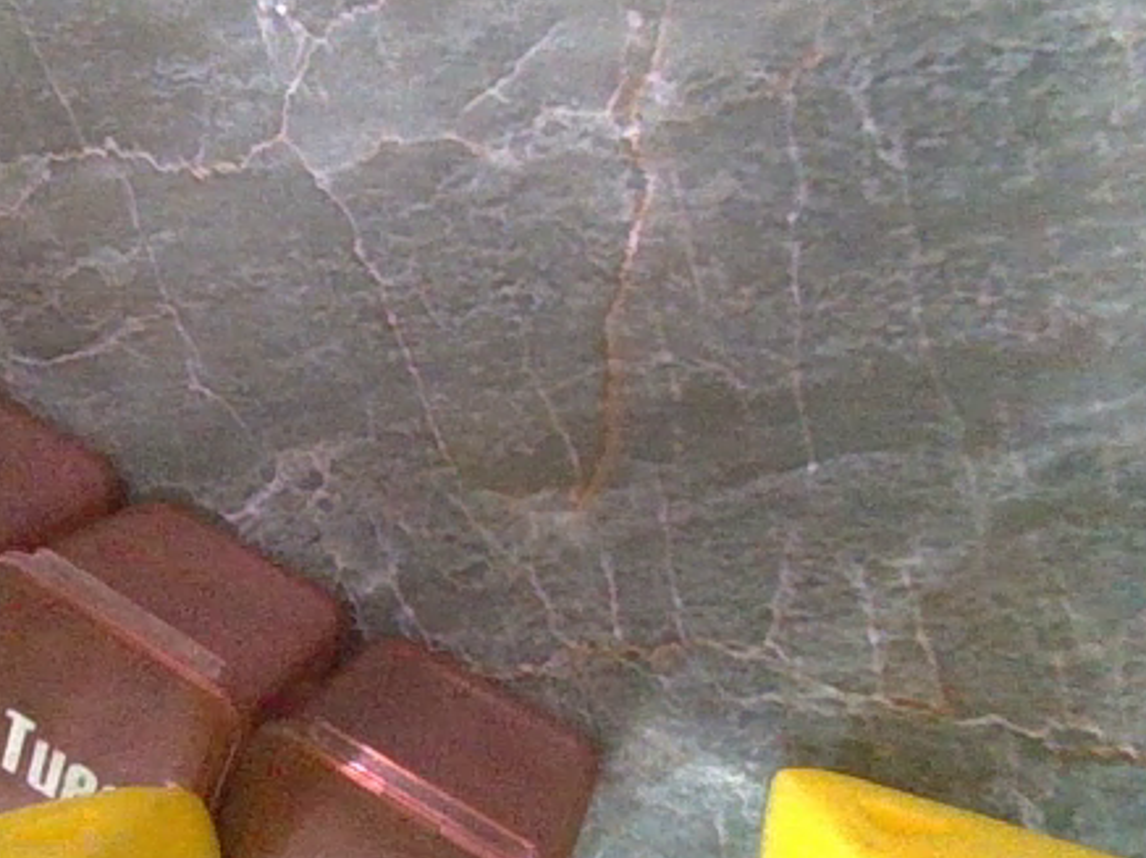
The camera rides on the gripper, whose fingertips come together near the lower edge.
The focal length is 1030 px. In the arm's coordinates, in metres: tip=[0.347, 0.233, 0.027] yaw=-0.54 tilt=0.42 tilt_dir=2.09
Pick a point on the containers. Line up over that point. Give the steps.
Containers: at (93, 688)
Where the gripper would land: (476, 818)
Error right in the image ≈ -0.031 m
Error up in the image ≈ 0.013 m
Image right, in the arm's axes = (cos(yaw), sin(yaw)) = (cos(-0.54), sin(-0.54)) = (0.858, -0.514)
Image up, in the arm's axes = (-sin(yaw), cos(yaw)) = (0.514, 0.858)
Move = error right · image right + error up · image up = -0.031 · (0.858, -0.514) + 0.013 · (0.514, 0.858) = (-0.020, 0.027) m
New position = tip + move = (0.347, 0.233) + (-0.020, 0.027) = (0.327, 0.260) m
Length of the move = √((-0.020)² + 0.027²) = 0.034 m
Lined up before the move (within 0.02 m)? 0.034 ≥ 0.02, so no
